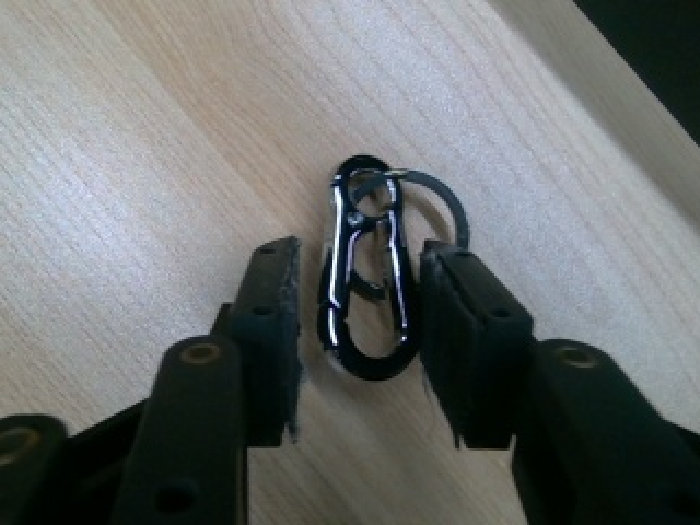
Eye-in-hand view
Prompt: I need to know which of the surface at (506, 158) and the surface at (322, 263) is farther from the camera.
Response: surface at (506, 158)

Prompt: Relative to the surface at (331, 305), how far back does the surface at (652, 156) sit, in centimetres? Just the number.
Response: 2.8

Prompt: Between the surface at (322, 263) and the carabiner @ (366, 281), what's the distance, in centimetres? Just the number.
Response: 1.0

